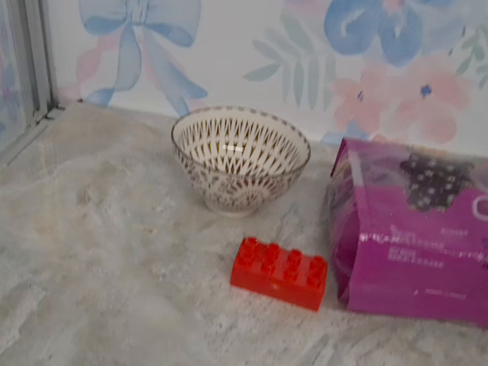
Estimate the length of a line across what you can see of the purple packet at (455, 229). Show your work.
True size ≈ 11.6 cm
Edges: (443, 320), (465, 155)
Size in the image = √((465 − 443)² + (320 − 155)²) = 166 px
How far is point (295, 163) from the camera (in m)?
0.368
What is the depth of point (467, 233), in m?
0.269
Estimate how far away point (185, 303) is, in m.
0.299
